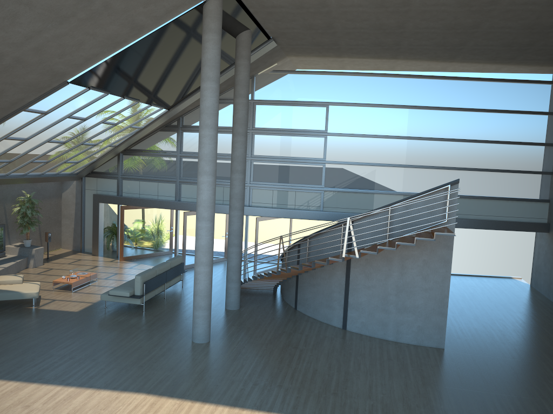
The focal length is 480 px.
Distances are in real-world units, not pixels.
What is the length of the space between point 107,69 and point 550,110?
1316 cm

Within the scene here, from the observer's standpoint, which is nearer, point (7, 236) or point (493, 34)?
point (493, 34)

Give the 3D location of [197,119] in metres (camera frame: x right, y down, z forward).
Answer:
(-2.65, -2.96, 16.13)

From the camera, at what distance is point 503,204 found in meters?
15.3

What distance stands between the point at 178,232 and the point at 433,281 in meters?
9.43

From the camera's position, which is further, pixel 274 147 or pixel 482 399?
pixel 274 147

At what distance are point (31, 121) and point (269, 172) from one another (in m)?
7.25

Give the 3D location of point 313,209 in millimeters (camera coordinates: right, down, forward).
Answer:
(1208, 79, 15641)

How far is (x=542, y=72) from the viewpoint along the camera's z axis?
51.2 ft

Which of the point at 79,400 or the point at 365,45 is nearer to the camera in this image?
the point at 79,400

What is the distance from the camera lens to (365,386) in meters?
8.32

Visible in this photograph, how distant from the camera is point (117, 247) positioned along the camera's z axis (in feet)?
57.3

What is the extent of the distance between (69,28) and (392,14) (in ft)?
21.5

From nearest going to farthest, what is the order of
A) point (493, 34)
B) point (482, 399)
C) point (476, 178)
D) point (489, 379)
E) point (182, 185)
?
point (482, 399) < point (489, 379) < point (493, 34) < point (476, 178) < point (182, 185)

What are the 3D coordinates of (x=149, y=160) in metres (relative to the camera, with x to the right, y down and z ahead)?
(-4.47, -1.62, 16.83)

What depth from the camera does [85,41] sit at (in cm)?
873

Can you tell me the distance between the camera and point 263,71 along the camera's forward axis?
51.2 feet

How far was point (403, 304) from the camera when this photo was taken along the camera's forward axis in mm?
10377

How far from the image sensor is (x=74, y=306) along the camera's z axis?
11.8 m

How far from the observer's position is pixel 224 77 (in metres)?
14.0

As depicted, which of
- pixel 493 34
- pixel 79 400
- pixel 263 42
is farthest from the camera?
pixel 263 42

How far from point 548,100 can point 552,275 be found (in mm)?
5468

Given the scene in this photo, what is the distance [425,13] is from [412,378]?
24.5 ft
